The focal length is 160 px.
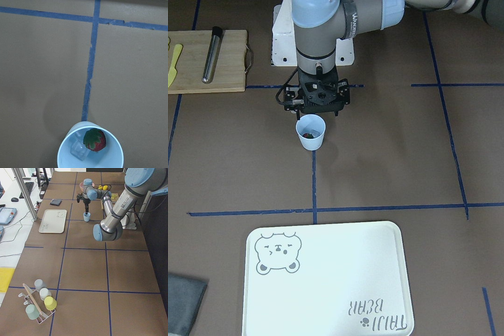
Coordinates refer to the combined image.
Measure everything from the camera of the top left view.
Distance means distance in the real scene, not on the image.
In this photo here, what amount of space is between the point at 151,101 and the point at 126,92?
4.5cm

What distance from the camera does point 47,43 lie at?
0.27m

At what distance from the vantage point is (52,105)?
26.8 cm

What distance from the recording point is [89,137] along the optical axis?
24.7 cm

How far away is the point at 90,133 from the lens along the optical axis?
25.1cm

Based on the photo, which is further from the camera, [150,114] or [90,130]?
[150,114]

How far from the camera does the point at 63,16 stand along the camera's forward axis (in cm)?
27.3

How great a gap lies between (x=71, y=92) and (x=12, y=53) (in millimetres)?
117

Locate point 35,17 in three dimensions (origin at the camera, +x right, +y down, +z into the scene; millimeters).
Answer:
(-82, -113, 271)

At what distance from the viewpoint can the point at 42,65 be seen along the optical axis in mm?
269

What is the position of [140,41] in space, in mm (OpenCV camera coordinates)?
(96, -72, 280)

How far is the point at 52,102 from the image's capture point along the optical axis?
0.27m

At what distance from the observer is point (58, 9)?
0.897ft

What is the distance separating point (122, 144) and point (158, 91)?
0.11m

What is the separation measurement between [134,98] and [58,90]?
0.418ft
